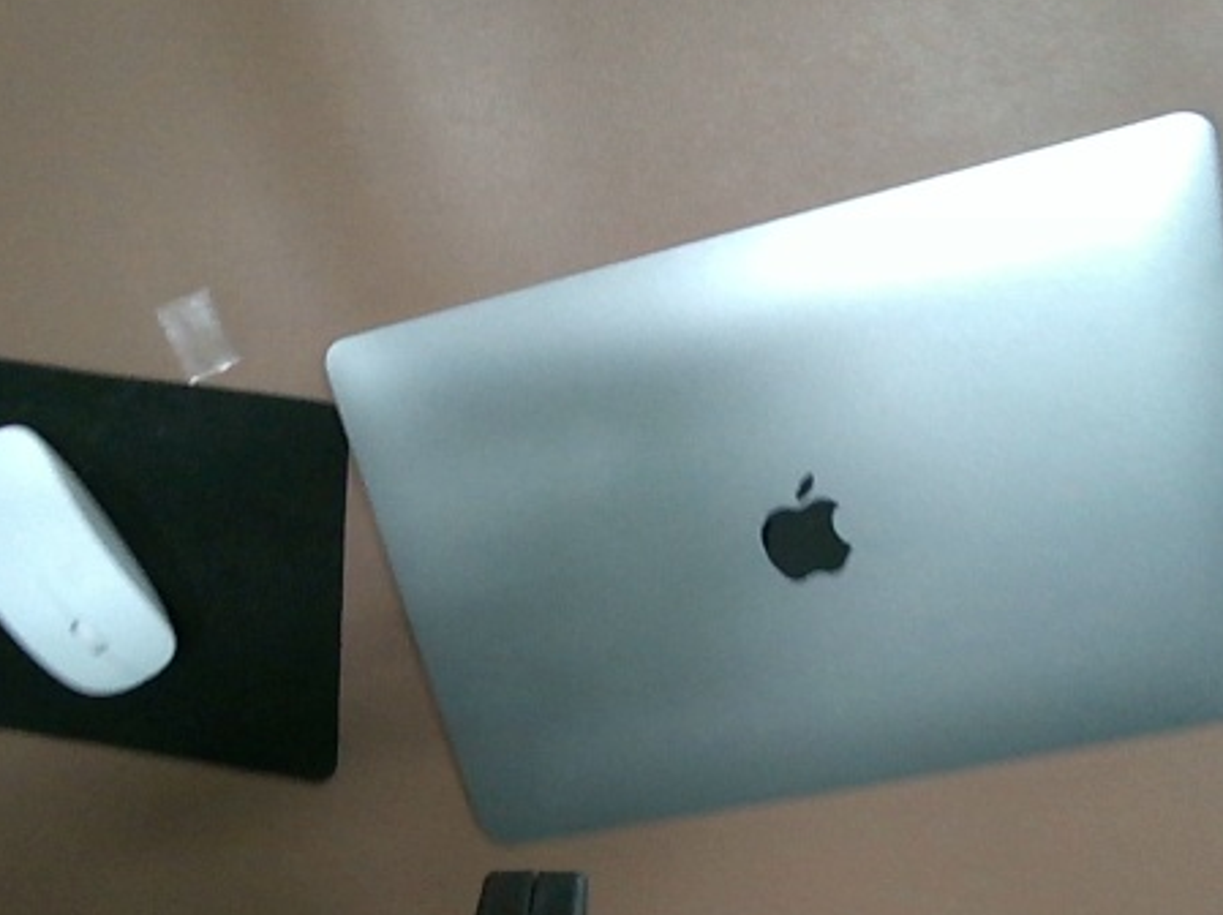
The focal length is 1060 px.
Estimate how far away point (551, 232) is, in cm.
36.6
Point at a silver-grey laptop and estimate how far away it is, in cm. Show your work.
Location: (862, 488)
Edge pixels: (763, 223), (909, 770)
Apparent span = sqrt((909 - 763)**2 + (770 - 223)**2) = 566 px
Physical span ~ 20.9 cm
Depth = focal length * physical span / apparent span = 1060 * 20.9 / 566 = 39.1 cm
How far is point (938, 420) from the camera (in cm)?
36.3
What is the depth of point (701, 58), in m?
0.344
